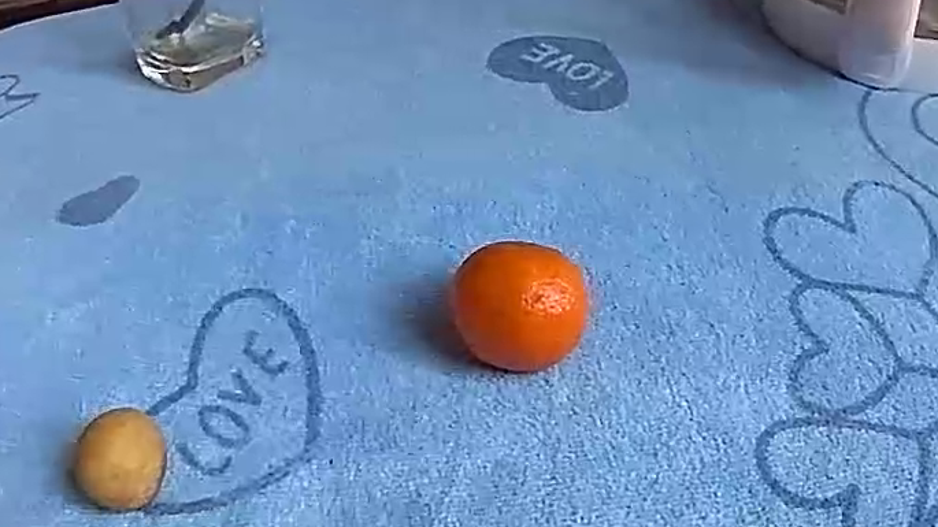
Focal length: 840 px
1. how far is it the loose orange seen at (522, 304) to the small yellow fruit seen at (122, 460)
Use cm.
11.1 centimeters
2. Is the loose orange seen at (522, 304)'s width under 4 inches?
yes
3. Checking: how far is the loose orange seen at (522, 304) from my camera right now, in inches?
8.8 inches
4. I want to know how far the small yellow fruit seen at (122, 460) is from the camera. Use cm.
19.9 centimeters
